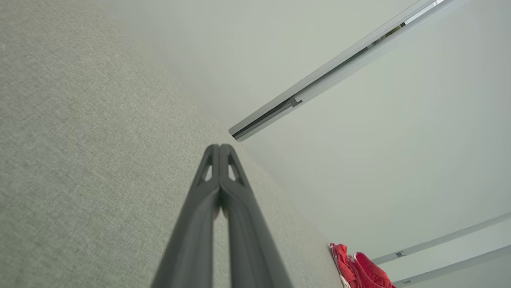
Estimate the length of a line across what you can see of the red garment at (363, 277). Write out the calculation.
Actual size ≈ 8.1 cm
Opposite edges: (350, 285), (380, 268)
Apparent size = √((380 − 350)² + (285 − 268)²) = 34 px
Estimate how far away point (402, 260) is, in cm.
116.1
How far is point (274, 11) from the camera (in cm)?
61.2
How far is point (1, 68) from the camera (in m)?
0.167
